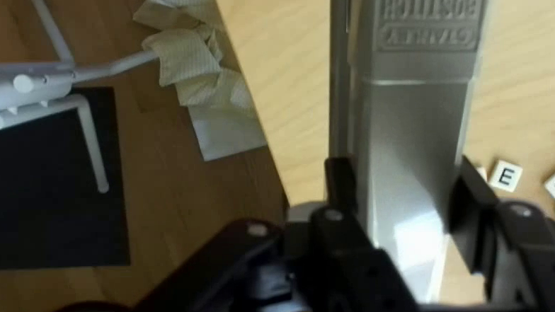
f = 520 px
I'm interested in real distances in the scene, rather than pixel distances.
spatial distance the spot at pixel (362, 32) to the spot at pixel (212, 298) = 7 centimeters
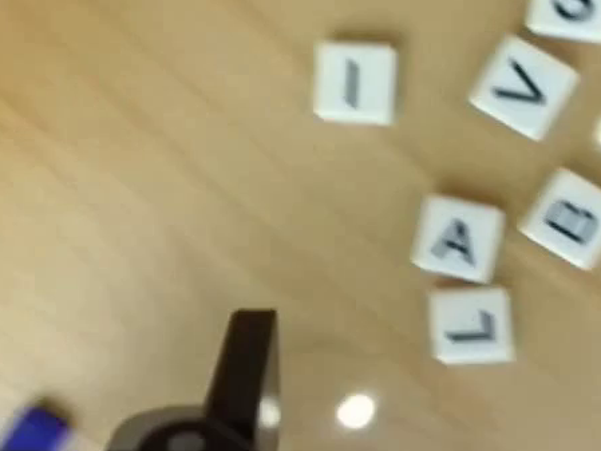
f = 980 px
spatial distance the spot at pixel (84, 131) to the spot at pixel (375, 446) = 12 centimeters
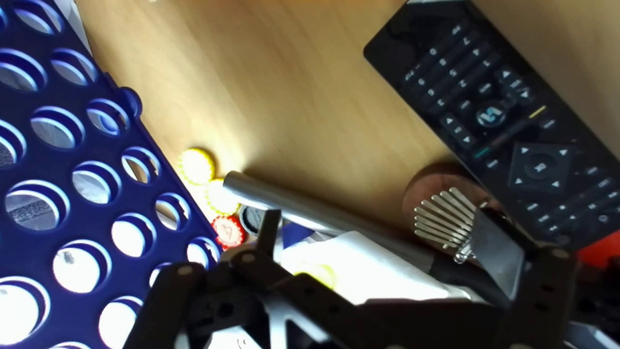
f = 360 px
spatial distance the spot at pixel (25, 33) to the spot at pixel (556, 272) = 27 centimeters
